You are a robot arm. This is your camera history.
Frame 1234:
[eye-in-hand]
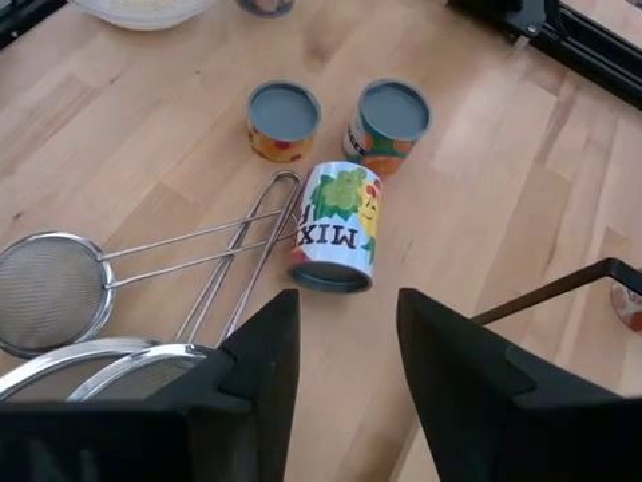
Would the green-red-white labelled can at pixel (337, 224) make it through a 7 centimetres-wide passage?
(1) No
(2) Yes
(2) Yes
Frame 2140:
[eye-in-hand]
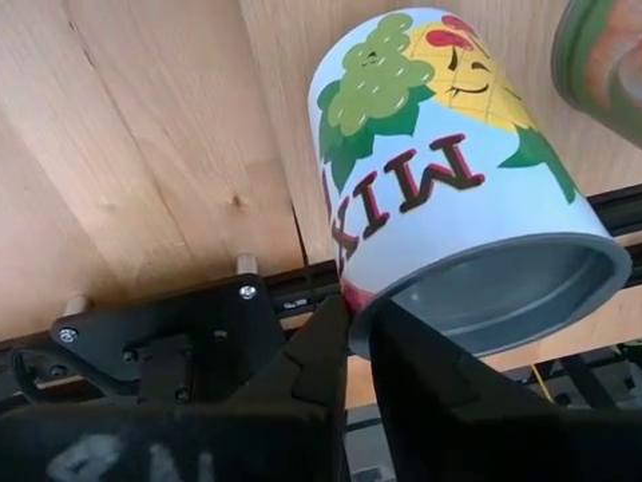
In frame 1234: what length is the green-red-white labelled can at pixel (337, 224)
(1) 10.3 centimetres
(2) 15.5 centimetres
(1) 10.3 centimetres
